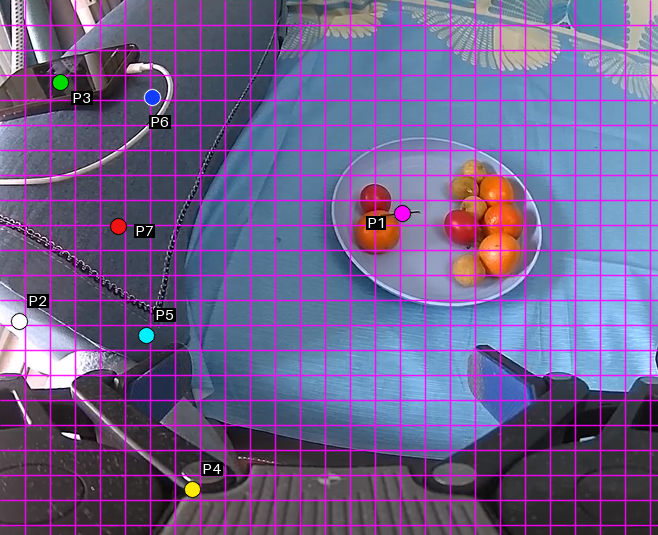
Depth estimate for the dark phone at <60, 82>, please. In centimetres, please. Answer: The camera is 28.2 centimetres from the dark phone at <60, 82>.
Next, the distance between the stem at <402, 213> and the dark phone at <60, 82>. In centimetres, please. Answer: They're about 31.8 centimetres apart.
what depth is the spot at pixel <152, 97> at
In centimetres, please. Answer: Close to 30.3 centimetres.
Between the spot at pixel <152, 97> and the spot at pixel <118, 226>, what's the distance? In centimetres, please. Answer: I'd say 11.2 centimetres.
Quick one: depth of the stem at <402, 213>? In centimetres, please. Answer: 35.8 centimetres.
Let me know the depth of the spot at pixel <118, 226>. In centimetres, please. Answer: It's roughly 27.4 centimetres from the lens.
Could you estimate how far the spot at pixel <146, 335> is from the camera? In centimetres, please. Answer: 28.9 centimetres, roughly.
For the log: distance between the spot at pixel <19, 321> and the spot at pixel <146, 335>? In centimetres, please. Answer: About 10.7 centimetres apart.
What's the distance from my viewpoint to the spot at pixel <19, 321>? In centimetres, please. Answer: It's roughly 26.0 centimetres from the lens.
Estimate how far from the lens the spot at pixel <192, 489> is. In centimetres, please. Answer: Close to 5.8 centimetres.
